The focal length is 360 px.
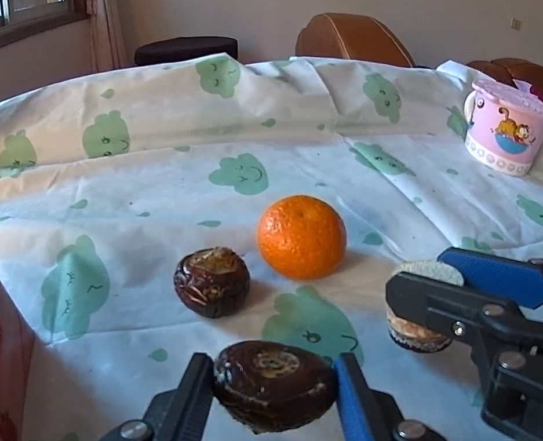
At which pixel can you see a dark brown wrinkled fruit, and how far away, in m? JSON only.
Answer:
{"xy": [274, 392], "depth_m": 0.095}

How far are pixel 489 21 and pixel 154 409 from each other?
292.5 cm

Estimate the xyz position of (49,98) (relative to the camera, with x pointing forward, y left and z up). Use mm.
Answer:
(286, 216, 129)

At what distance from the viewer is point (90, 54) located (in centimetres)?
184.3

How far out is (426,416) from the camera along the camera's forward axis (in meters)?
0.122

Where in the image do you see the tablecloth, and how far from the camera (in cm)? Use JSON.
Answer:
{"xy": [166, 178], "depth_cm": 26.4}

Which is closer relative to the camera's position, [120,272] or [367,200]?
[120,272]

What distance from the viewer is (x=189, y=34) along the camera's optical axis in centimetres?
212.8

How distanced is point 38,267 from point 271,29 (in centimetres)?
235.8

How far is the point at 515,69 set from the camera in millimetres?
1899

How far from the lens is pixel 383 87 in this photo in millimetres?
365

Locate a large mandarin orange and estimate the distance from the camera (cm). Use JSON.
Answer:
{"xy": [301, 236], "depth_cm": 17.1}

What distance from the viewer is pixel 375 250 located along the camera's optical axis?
20.6 cm

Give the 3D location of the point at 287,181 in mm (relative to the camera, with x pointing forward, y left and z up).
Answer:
(265, -12, 30)

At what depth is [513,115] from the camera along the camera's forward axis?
0.288 meters

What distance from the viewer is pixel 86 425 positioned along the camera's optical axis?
111 mm

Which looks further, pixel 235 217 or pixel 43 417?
pixel 235 217

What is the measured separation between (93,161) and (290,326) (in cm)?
22.4

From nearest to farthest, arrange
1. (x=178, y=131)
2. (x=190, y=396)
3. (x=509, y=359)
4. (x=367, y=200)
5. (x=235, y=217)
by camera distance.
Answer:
1. (x=509, y=359)
2. (x=190, y=396)
3. (x=235, y=217)
4. (x=367, y=200)
5. (x=178, y=131)

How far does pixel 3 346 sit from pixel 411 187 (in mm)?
283

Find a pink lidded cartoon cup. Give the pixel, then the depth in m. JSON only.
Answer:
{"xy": [505, 125], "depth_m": 0.300}
